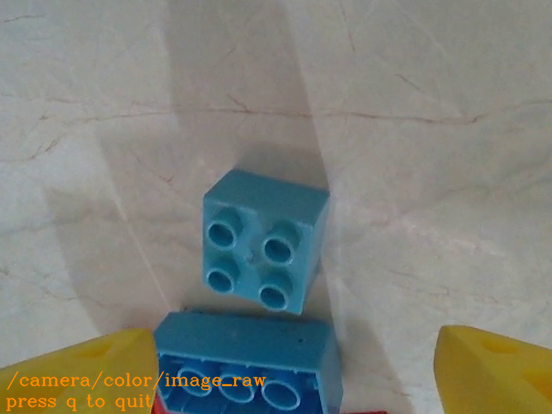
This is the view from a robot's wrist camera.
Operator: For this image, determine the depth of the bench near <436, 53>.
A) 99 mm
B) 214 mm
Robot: A
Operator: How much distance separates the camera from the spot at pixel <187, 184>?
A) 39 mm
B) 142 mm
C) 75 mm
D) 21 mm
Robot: B
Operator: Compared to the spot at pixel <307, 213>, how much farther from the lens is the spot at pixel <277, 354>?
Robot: 23 mm.
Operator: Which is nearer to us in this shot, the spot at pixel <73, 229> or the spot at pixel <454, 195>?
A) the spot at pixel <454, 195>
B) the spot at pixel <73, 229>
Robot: A
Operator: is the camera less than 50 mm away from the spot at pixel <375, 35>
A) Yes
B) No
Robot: B
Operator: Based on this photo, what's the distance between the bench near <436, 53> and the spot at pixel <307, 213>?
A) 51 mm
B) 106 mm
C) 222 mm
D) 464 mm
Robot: A
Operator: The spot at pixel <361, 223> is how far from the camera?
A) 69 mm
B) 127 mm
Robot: B
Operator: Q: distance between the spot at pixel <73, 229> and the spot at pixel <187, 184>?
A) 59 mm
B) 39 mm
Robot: A
